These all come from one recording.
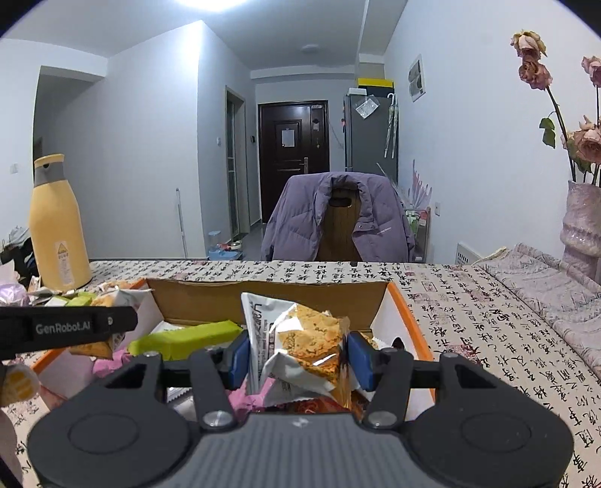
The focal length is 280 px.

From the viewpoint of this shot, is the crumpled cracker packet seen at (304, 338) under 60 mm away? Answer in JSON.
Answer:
{"result": false}
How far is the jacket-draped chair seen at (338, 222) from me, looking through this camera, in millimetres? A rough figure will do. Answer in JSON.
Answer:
{"result_mm": 1125}
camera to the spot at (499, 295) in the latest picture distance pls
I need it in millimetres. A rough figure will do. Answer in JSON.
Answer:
{"result_mm": 412}
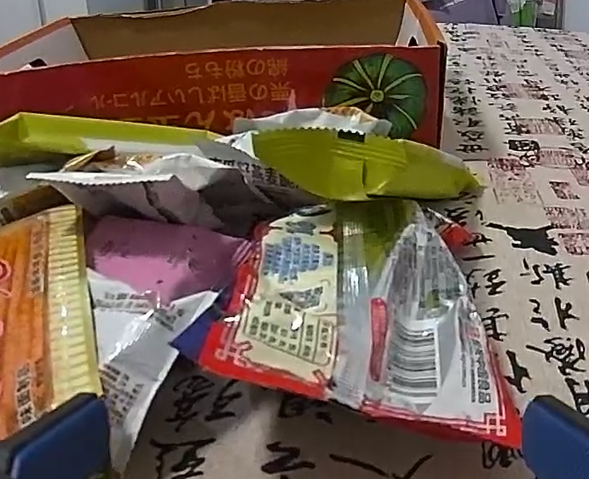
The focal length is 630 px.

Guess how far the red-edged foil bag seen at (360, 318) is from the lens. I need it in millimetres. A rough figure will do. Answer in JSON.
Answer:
{"result_mm": 185}
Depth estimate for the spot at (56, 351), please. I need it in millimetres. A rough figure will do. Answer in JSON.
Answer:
{"result_mm": 188}
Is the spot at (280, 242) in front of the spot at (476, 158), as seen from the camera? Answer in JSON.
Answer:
{"result": true}
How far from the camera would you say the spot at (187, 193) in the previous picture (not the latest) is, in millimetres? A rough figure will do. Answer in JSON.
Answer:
{"result_mm": 2533}
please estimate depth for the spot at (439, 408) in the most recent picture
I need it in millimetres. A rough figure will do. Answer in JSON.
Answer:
{"result_mm": 163}
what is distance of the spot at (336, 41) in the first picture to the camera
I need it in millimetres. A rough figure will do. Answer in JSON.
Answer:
{"result_mm": 2655}
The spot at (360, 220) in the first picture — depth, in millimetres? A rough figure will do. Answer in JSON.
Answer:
{"result_mm": 1070}
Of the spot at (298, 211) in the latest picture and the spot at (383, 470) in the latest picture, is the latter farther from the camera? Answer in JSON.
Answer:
{"result": false}
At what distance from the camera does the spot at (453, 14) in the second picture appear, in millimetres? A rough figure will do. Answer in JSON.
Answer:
{"result_mm": 1246}
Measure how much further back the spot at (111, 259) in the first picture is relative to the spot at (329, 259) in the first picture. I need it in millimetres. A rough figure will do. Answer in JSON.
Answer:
{"result_mm": 1676}
